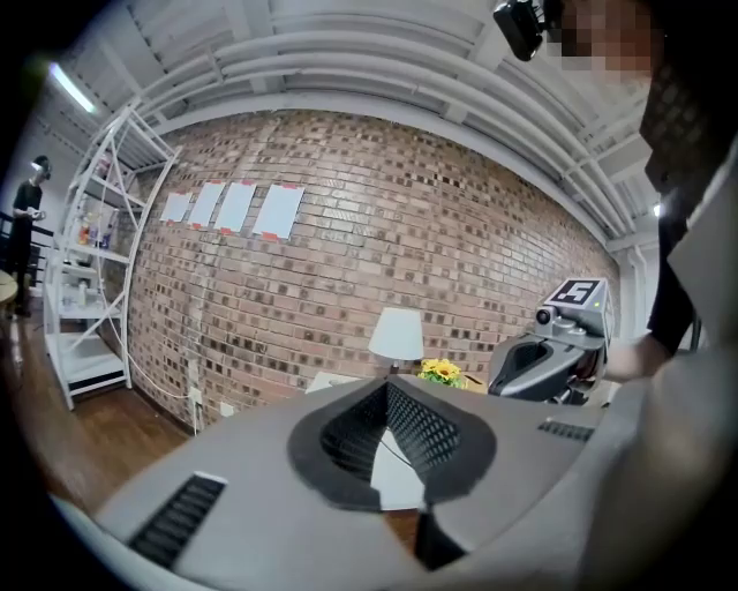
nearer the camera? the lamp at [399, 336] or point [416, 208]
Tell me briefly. The lamp at [399, 336] is closer to the camera.
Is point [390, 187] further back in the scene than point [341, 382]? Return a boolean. true
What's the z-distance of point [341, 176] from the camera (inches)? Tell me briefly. Somewhere near 33.7in.
